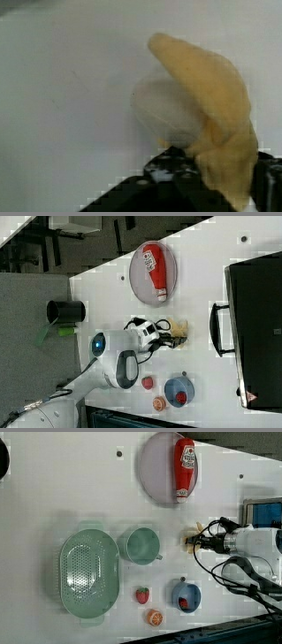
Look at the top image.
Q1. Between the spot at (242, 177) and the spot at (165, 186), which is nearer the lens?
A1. The spot at (165, 186).

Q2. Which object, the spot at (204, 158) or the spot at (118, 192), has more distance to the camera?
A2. The spot at (204, 158).

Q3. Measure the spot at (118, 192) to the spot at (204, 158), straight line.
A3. 2 inches.

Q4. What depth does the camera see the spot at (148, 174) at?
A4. 5 inches.

